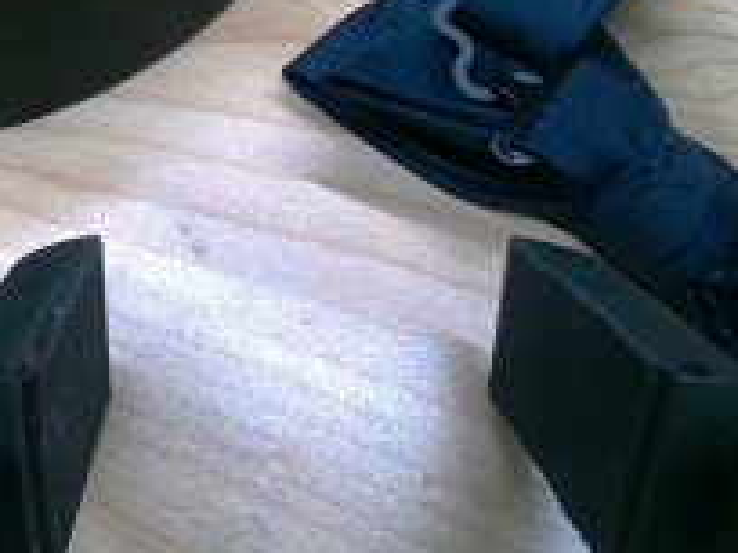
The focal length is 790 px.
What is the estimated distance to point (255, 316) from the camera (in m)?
0.113

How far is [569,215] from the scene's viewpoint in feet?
0.398

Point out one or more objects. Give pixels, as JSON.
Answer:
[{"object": "dark navy bow tie", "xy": [721, 178]}]

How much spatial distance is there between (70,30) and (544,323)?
0.080 meters

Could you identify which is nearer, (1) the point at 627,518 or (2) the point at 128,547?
(1) the point at 627,518

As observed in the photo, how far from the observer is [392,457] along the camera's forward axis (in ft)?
0.348

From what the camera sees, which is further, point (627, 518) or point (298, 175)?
point (298, 175)

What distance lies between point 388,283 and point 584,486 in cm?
4.7

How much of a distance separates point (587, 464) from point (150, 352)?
0.194ft

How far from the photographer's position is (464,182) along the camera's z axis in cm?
12.4

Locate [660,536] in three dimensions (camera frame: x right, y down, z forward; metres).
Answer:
(0.025, 0.023, 0.074)

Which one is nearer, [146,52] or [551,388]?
[551,388]

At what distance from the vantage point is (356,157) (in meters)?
0.129

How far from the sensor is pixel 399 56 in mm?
123

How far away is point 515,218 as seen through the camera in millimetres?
127

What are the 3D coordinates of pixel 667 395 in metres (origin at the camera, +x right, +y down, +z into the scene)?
(0.024, 0.010, 0.069)

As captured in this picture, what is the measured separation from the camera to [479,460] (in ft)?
0.353

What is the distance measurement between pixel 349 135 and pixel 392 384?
0.044 m
